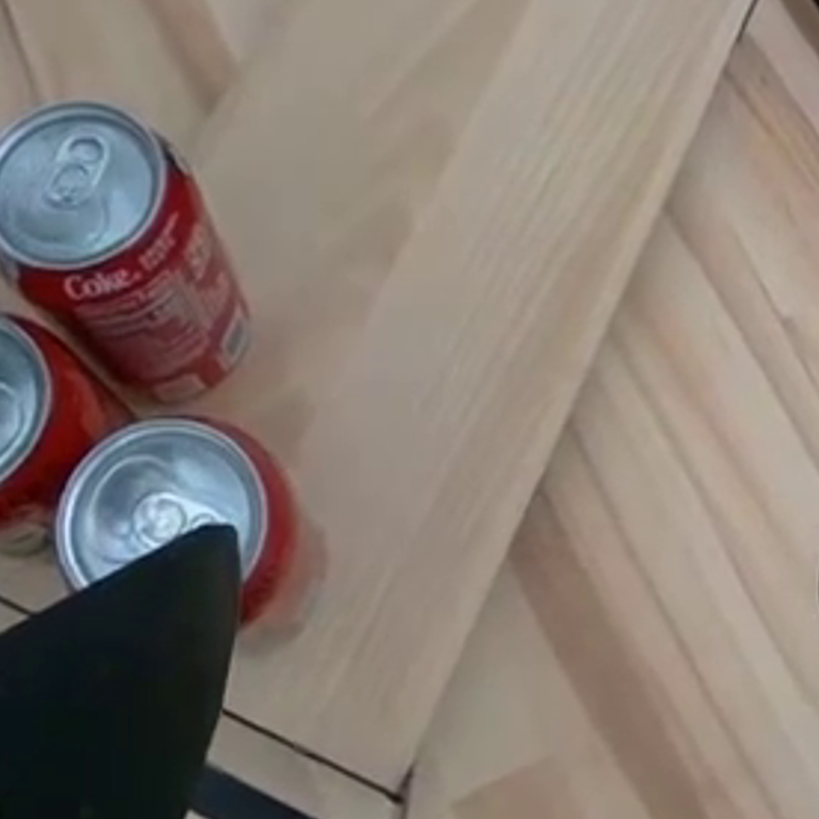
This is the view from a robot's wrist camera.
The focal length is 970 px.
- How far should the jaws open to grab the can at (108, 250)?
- 58 mm
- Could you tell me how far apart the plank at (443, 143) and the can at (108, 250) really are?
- 191 mm
